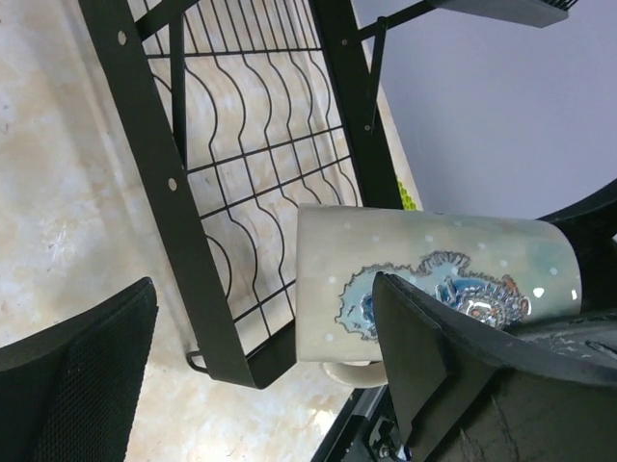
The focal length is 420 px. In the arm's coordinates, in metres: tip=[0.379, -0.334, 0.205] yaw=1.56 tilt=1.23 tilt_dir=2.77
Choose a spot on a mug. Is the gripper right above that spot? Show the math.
Mug: pixel (494, 265)
Where the gripper would land: (76, 301)
Offset right in the image ≈ 0.112 m
Offset up in the image ≈ 0.014 m
Image right, in the arm's axes = (cos(yaw), sin(yaw)) = (cos(1.56), sin(1.56)) = (0.011, 1.000)
Image up, in the arm's axes = (-sin(yaw), cos(yaw)) = (-1.000, 0.011)
Move = offset right * image right + offset up * image up = 0.112 * (0.011, 1.000) + 0.014 * (-1.000, 0.011) = (-0.013, 0.112) m
New position = tip + move = (0.379, -0.334) + (-0.013, 0.112) = (0.366, -0.222) m
Distance to move = sqrt((-0.013)^2 + 0.112^2) = 0.113 m
Lined up (within 0.02 m)? 0.113 >= 0.02, so no
